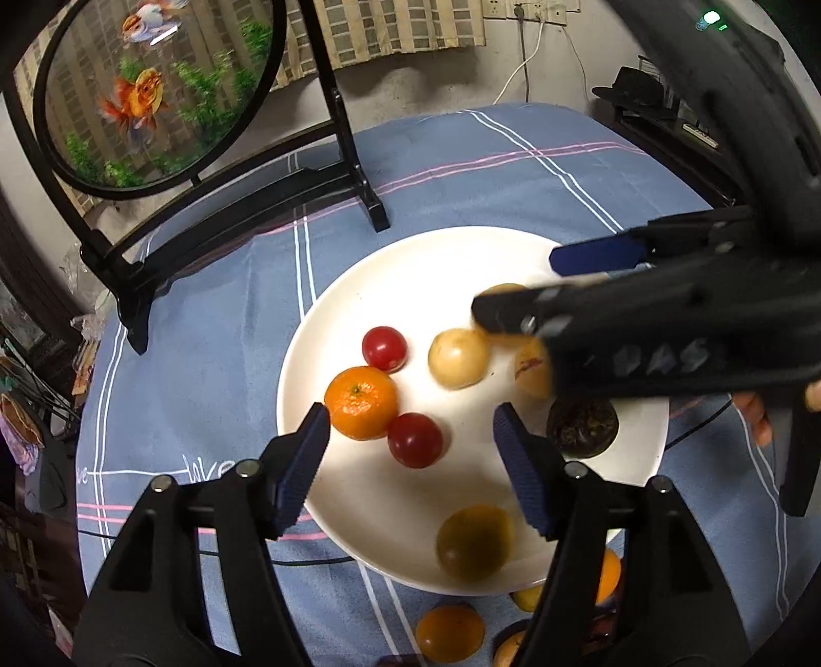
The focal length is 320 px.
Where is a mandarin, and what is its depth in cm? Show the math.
Pixel: (359, 403)
Edge pixels: (330, 383), (392, 421)
Size in pixels = sqrt((392 - 330)^2 + (421 - 383)^2) = 73 px
True size: about 4.2 cm
Depth = focal length * true size / size in pixels = 320 * 4.2 / 73 = 18.4 cm
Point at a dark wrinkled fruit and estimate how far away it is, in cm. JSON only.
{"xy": [583, 429], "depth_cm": 15.1}
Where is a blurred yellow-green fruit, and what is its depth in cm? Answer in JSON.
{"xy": [475, 542], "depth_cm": 11.9}
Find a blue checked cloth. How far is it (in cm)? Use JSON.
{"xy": [216, 334], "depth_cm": 26.9}
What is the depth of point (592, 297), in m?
0.067
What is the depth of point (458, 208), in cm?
31.1
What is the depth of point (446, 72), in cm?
74.3
